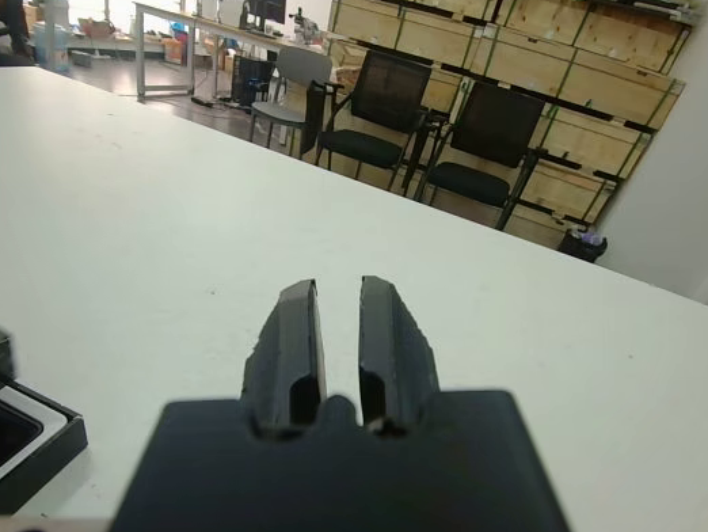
[request] camera to the spot at column 80, row 140 distance pls
Give it in metres. Answer in JSON.
[reply] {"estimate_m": 0.51}
[request] How do the spot at column 456, row 16 and the spot at column 455, row 232 compare, which is closer to the camera? Answer in JSON.
[reply] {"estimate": "spot at column 455, row 232"}
[request] What's the camera depth reading for the spot at column 521, row 211 in metres? Answer in JSON.
[reply] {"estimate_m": 2.82}
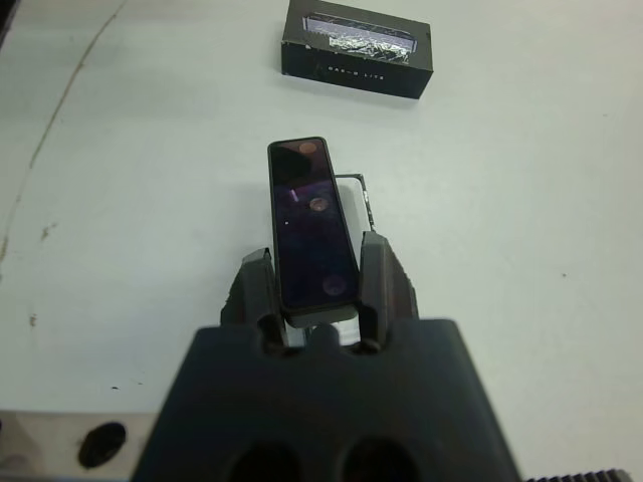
[request] camera to the spot at column 23, row 150 distance pls
Give it in metres. Answer in JSON.
[reply] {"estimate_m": 0.18}
[request] How do the spot at column 449, row 80 and the spot at column 239, row 245 compare, which is closer to the camera? Answer in JSON.
[reply] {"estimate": "spot at column 239, row 245"}
[request] What's the camera depth reading for the spot at column 193, row 205 in metres? Answer in JSON.
[reply] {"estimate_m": 0.19}
